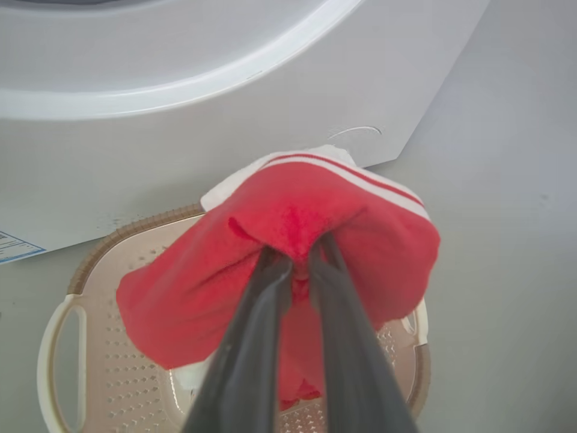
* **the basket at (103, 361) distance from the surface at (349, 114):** 14.2 inches.
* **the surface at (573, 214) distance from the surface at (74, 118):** 27.7 inches.
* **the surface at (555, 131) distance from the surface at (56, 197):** 32.6 inches.
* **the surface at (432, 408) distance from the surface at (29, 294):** 22.2 inches.
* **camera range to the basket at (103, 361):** 11.5 inches.
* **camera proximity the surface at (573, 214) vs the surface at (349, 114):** The surface at (349, 114).
